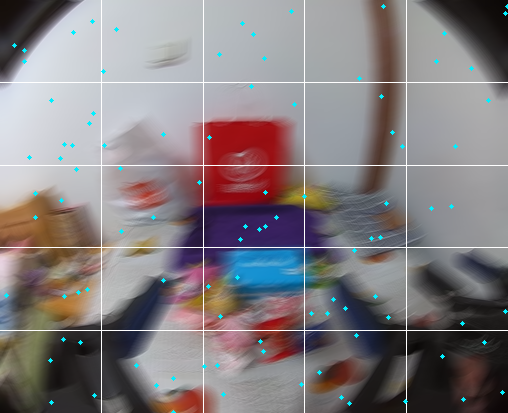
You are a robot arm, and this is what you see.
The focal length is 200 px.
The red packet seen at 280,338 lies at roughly 254mm from the camera.
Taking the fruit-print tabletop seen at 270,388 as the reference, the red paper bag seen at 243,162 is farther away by 299mm.
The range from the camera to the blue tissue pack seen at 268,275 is 334mm.
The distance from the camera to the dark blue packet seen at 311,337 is 264mm.
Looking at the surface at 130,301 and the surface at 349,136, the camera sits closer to the surface at 130,301.
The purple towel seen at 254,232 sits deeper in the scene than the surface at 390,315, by 457mm.
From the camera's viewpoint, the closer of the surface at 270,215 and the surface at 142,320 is the surface at 142,320.
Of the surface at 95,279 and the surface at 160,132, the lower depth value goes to the surface at 95,279.
